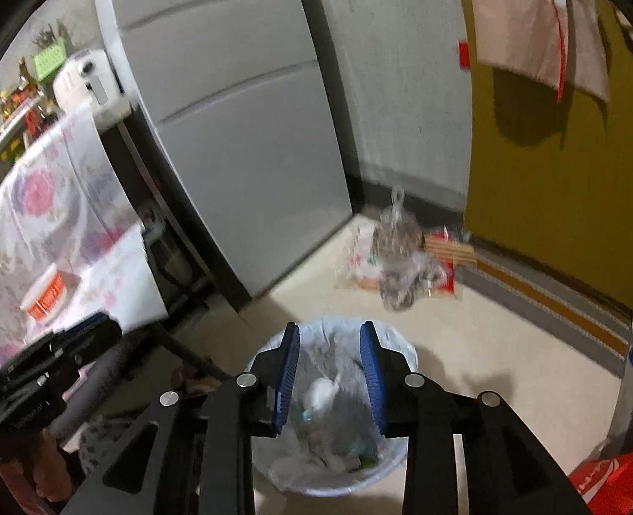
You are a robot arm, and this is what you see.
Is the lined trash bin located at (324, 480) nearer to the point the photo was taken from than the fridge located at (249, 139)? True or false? true
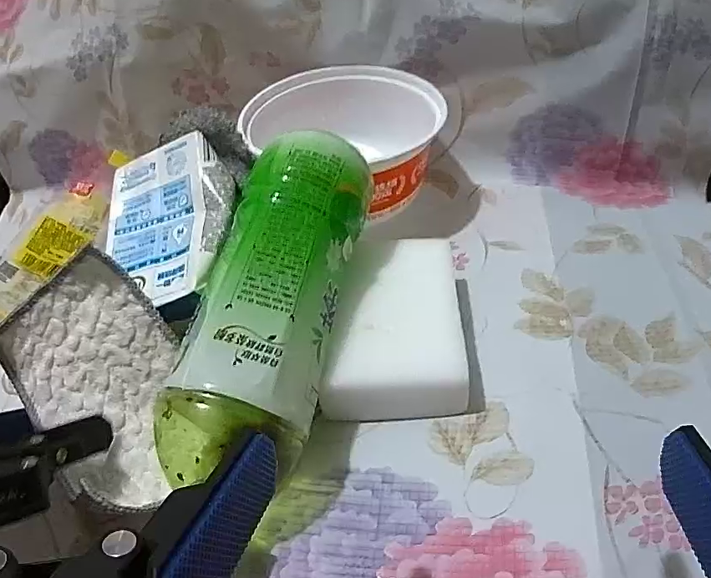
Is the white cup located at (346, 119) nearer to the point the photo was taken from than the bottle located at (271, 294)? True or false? false
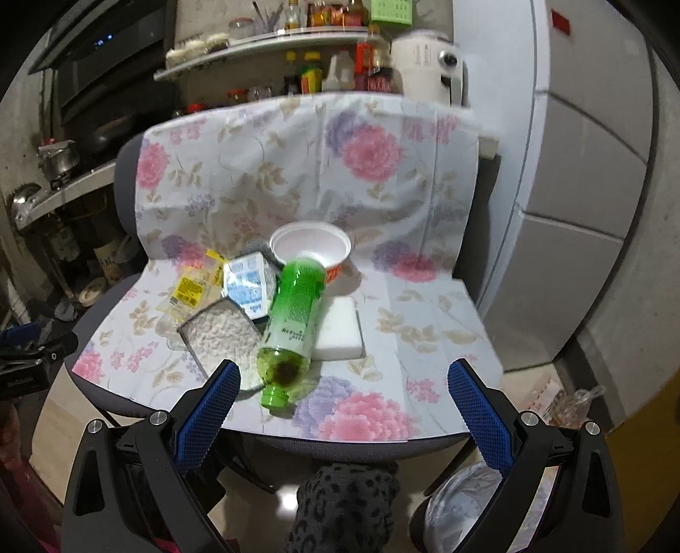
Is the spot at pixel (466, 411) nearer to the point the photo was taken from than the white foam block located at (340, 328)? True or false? true
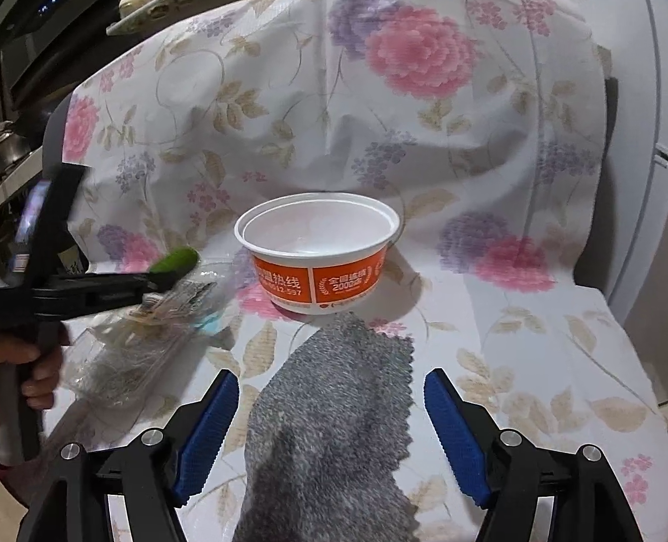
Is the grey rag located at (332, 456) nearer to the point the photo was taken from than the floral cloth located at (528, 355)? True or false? true
